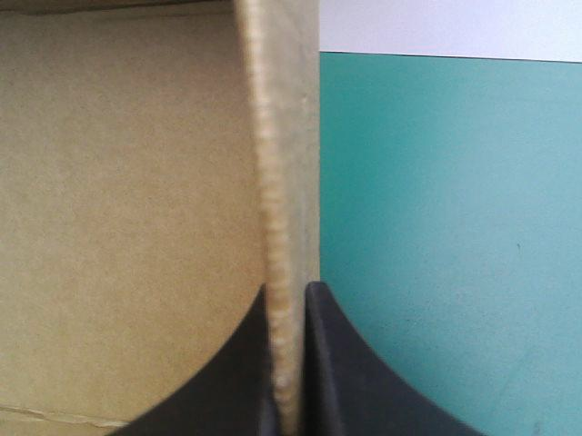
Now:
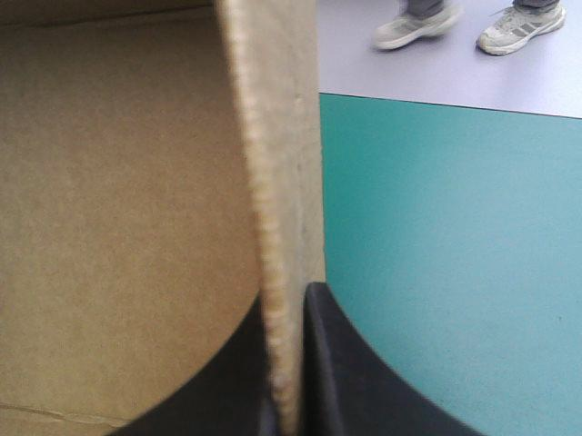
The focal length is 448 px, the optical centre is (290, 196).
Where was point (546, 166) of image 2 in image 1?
[517, 107]
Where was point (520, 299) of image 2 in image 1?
[484, 230]
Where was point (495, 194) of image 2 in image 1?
[467, 136]
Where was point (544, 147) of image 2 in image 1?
[516, 89]
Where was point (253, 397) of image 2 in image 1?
on the gripper
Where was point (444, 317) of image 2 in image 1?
[413, 249]
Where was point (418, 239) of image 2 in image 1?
[394, 181]
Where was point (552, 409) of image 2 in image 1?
[507, 324]
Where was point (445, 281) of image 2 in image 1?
[416, 217]
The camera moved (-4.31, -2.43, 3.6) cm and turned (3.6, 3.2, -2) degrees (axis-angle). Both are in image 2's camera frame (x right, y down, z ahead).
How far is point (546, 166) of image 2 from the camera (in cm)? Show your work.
Same point in image 1: (517, 107)
Lens distortion: small
Without the rotation = (517, 107) rotated by (-3.6, -3.2, 2) degrees = (487, 145)
Parallax in x = 487 - 546 = -59 px
Pixels from centre = 487 - 290 = 197 px
Depth = (focal length * move right - pixels from centre * move ahead) / parallax = (448 * (-4.31) - 197 * 3.6) / (-59) = (-1930.88 - 709.2) / (-59) = -2640.08 / (-59) = 44.7 cm
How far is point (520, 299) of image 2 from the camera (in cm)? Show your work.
Same point in image 1: (484, 230)
Lens distortion: small
Without the rotation = (484, 230) rotated by (-3.6, -3.2, 2) degrees = (454, 264)
Parallax in x = 454 - 520 = -66 px
Pixels from centre = 454 - 290 = 164 px
Depth = (focal length * move right - pixels from centre * move ahead) / parallax = (448 * (-4.31) - 164 * 3.6) / (-66) = (-1930.88 - 590.4) / (-66) = -2521.28 / (-66) = 38.2 cm
